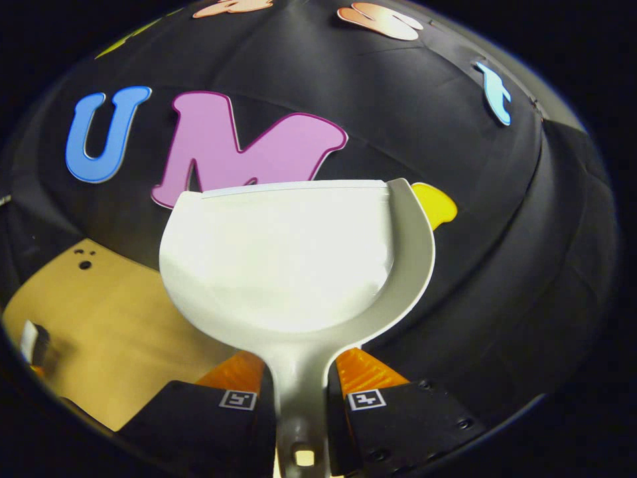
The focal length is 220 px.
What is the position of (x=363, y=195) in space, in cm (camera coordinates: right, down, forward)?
(4.0, -4.3, 17.9)

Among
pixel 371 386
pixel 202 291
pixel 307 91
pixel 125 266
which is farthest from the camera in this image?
pixel 125 266

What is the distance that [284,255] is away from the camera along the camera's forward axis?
16.4 centimetres

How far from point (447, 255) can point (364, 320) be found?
22.37 inches

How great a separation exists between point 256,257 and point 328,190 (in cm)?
8.8

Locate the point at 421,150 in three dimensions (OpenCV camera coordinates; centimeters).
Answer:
(23.9, -23.0, 40.8)

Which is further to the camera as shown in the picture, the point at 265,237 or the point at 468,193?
the point at 468,193

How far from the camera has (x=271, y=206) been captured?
6.87 inches

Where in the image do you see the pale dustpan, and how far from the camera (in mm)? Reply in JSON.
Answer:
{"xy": [287, 259], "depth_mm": 163}

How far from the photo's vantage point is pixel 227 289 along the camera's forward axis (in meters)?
0.152

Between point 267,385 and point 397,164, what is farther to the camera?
point 397,164

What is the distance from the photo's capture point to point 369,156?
1.347ft

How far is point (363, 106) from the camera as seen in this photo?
1.143ft

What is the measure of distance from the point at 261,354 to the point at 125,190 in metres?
0.567

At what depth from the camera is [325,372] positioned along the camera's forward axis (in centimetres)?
8.9

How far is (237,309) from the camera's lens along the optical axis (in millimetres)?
144

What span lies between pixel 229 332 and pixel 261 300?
0.042m

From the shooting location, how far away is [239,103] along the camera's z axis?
314 mm

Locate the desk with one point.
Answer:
(101,318)
